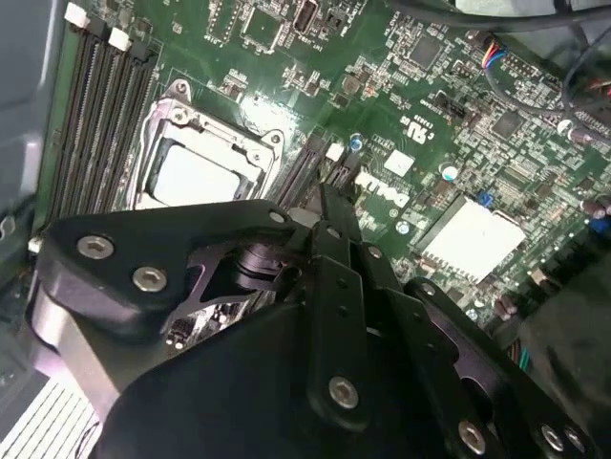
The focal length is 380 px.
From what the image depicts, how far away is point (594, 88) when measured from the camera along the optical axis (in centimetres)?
18.2

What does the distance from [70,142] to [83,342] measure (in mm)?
191

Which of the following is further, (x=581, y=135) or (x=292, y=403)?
(x=581, y=135)

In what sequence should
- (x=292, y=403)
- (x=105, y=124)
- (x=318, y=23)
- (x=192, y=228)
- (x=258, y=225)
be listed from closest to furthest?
(x=292, y=403) → (x=192, y=228) → (x=258, y=225) → (x=318, y=23) → (x=105, y=124)

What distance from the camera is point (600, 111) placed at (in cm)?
18.6

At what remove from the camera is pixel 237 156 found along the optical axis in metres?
0.209

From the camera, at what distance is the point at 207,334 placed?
0.292 m

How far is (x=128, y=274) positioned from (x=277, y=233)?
0.054m

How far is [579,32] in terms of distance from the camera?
0.170 m

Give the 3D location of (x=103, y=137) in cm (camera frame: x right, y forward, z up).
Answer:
(-11.4, 21.3, 5.1)

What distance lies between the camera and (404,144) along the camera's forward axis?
205mm

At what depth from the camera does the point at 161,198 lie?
0.225 metres

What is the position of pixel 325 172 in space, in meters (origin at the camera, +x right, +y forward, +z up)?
(0.012, 0.214, 0.031)

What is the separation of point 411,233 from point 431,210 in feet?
0.061

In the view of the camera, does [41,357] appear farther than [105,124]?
No

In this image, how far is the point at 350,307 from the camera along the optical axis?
86mm

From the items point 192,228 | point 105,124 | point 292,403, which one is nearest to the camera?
point 292,403

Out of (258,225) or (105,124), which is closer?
(258,225)

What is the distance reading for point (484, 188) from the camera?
0.705ft

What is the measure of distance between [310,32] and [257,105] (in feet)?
0.148

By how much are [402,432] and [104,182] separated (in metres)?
0.224

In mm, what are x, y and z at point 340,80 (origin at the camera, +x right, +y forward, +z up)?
(18, 191, 74)

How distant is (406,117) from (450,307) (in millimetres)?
117
